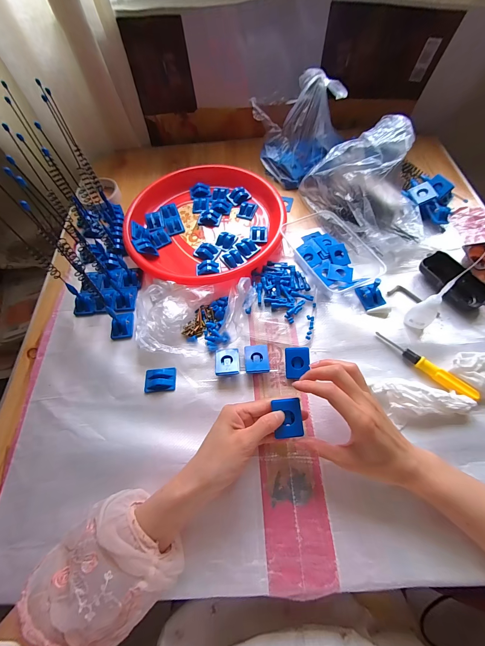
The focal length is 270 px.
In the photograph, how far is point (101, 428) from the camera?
36.9 cm

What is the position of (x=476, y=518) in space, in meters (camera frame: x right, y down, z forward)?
(0.229, 0.192, 0.265)

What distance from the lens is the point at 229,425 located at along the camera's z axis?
300mm

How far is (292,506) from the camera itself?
1.037 feet

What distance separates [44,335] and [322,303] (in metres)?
0.460

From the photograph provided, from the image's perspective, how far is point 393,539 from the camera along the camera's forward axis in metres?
0.294

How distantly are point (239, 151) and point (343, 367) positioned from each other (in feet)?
1.963

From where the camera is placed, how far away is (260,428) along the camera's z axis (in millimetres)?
294

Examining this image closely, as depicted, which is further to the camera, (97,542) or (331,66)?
(331,66)

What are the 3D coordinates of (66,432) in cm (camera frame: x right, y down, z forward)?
(-23.8, 14.9, 36.6)

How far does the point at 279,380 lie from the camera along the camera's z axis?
38.9 centimetres

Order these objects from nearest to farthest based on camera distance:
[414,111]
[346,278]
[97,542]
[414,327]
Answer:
[97,542] → [414,327] → [346,278] → [414,111]

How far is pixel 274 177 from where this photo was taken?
1.931ft

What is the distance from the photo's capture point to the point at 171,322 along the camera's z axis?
15.97 inches

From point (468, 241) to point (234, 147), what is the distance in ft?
1.804

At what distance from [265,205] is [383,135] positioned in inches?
8.71

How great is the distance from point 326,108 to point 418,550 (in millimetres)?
688

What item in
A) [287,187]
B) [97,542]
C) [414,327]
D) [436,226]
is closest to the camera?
[97,542]

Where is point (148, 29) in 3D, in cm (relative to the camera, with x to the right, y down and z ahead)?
(-18.6, -58.2, 53.4)

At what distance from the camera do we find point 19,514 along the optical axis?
32.5 centimetres

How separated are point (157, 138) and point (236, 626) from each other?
96.2 centimetres

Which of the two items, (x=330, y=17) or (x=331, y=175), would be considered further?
(x=330, y=17)
